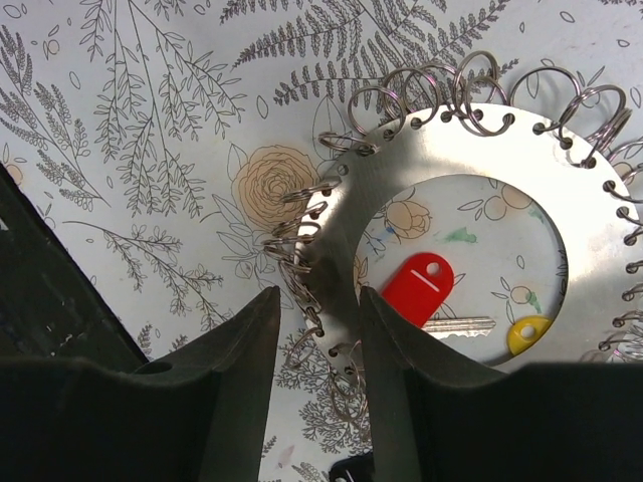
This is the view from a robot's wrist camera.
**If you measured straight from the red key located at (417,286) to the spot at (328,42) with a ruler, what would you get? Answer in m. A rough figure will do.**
0.11 m

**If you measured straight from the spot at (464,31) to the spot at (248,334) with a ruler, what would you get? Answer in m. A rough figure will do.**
0.13 m

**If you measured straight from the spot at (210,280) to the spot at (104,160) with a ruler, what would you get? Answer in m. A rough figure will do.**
0.08 m

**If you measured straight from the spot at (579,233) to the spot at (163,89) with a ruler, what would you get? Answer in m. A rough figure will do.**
0.18 m

